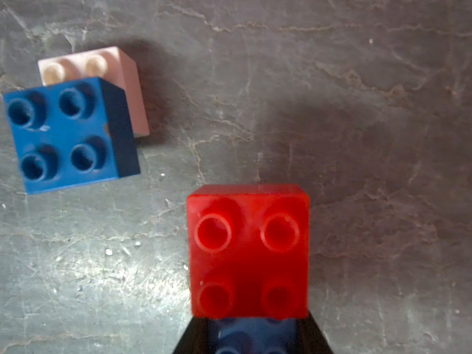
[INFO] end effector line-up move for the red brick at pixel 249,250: Right: 0.000 m and up: 0.043 m
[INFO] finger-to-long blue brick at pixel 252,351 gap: 0.014 m
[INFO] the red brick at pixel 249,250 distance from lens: 0.067 m
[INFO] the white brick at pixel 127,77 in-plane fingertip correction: Left: 0.049 m and up: 0.077 m
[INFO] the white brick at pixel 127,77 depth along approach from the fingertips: 0.048 m
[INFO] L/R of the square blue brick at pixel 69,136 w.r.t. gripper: Left
